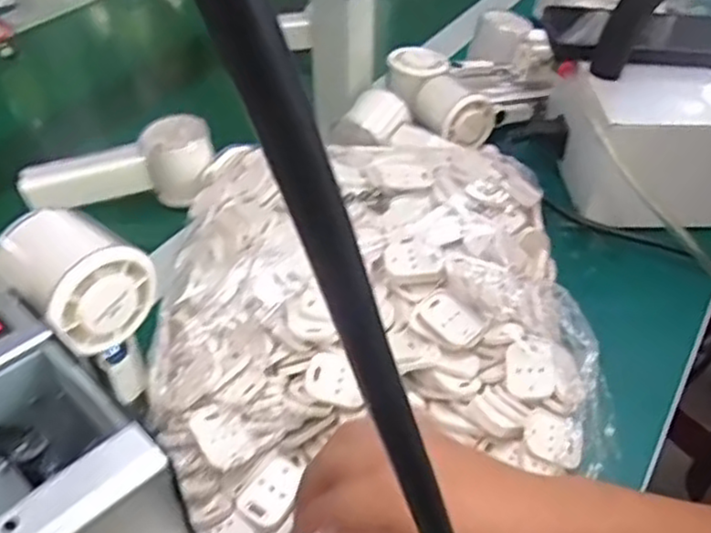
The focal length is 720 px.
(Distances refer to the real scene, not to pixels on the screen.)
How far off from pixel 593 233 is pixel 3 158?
2.385ft

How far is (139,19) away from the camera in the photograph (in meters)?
1.071

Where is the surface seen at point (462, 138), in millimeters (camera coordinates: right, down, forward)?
(97, -116, 642)

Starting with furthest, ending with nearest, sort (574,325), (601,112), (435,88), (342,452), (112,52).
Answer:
(112,52), (435,88), (601,112), (574,325), (342,452)

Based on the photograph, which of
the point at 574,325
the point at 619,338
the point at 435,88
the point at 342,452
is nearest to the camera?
the point at 342,452

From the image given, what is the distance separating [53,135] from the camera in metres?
0.963

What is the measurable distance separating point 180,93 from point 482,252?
2.636 feet

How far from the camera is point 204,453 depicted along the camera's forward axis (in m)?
0.409

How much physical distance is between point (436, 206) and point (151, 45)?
0.747 m

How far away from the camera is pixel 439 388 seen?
1.444ft

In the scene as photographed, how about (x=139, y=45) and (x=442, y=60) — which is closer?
(x=442, y=60)

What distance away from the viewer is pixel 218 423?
42.0cm

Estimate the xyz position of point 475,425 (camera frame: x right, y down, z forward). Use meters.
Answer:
(0.072, 0.096, 0.426)

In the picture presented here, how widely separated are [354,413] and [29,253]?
19.8 cm

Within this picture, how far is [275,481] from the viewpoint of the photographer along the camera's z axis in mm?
413

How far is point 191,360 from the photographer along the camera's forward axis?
1.466 feet

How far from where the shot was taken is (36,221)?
37.7cm

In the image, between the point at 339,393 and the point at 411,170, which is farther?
the point at 411,170

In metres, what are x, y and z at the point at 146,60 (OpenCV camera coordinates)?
(-0.312, -0.308, 1.093)

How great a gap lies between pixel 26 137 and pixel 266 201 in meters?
0.544

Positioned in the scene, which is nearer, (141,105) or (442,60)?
(442,60)

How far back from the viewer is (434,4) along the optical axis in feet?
3.832

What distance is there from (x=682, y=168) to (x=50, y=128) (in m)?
0.779
